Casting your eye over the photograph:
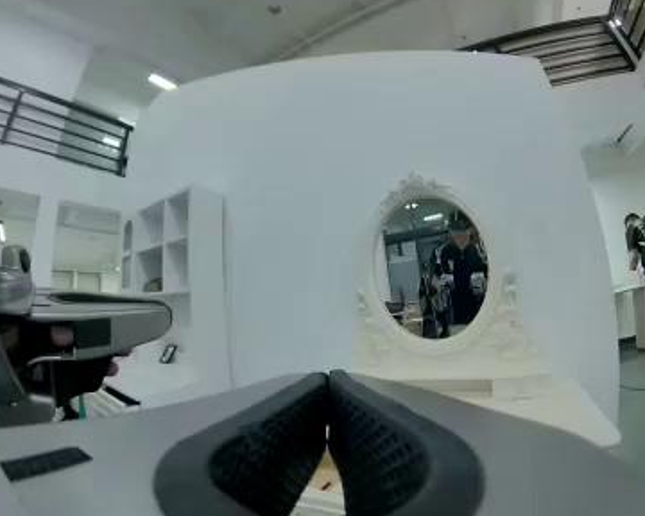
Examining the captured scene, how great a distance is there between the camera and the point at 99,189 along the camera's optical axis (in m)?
2.756

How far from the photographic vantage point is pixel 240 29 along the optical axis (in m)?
3.830

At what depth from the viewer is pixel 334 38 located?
423.1cm

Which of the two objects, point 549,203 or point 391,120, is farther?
point 391,120

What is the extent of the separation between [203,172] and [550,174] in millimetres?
2099

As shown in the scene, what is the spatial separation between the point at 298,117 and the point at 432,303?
4.013ft

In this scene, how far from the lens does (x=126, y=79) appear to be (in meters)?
4.091

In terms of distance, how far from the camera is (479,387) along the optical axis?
0.836 meters

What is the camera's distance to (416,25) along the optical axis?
3.962 metres

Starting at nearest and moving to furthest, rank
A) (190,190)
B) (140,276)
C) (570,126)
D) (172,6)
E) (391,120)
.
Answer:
(570,126) < (391,120) < (190,190) < (140,276) < (172,6)

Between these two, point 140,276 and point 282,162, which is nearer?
point 282,162

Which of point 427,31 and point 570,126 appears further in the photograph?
point 427,31

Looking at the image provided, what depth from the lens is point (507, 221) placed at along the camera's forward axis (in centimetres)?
89.6

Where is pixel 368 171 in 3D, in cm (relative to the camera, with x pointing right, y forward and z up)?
(21.1, 120.4, 40.0)

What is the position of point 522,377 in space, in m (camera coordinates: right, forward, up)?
(0.627, 0.717, -0.389)

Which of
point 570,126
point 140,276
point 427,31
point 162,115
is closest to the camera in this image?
point 570,126

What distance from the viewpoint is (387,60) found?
3.885ft

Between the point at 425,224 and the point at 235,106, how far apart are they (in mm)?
1608

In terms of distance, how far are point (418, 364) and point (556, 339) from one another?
0.521m

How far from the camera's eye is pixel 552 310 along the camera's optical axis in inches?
31.22

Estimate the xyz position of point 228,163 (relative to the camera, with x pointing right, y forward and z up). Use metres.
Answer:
(-0.649, 1.746, 0.638)

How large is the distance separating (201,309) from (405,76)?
1676mm

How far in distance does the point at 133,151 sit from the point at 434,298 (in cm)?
362.2
